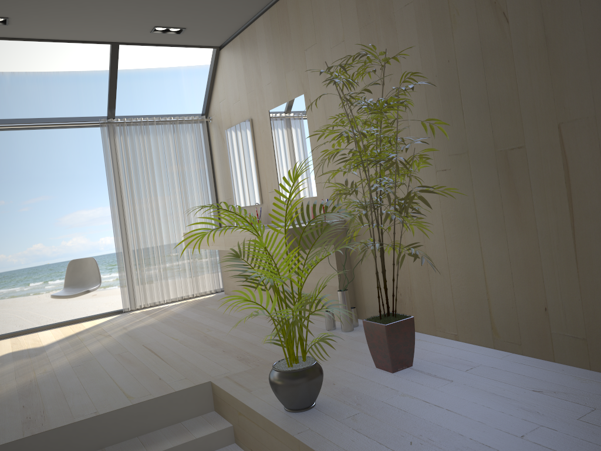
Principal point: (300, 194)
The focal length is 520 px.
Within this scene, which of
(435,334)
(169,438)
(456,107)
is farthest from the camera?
(435,334)

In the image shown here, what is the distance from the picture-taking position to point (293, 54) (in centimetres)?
442

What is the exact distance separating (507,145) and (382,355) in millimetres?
1283

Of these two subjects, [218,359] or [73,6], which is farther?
[73,6]

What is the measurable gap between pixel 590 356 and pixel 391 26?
2.20 metres

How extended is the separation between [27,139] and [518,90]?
1475cm

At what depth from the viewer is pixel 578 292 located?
8.04 ft

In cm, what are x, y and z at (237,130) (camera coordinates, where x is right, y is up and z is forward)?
(-67, 67, 551)

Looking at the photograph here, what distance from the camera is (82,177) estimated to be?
15.0m

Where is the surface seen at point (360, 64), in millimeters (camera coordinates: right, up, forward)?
(424, 912, 3663)

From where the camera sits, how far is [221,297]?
5.84 meters

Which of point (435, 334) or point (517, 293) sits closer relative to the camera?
point (517, 293)

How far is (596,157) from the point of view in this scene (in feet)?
7.58

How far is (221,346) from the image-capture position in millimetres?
3717

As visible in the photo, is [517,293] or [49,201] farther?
[49,201]

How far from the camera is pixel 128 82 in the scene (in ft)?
51.1

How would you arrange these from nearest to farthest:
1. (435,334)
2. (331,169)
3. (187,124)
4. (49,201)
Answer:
(435,334) → (331,169) → (187,124) → (49,201)

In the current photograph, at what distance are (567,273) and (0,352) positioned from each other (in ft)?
14.6

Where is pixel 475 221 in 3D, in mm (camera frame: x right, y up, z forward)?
(989, -154, 2932)

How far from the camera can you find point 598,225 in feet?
7.66

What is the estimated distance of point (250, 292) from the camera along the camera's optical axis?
2.30 metres

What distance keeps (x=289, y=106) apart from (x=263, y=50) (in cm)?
69

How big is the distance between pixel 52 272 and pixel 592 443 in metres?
15.0
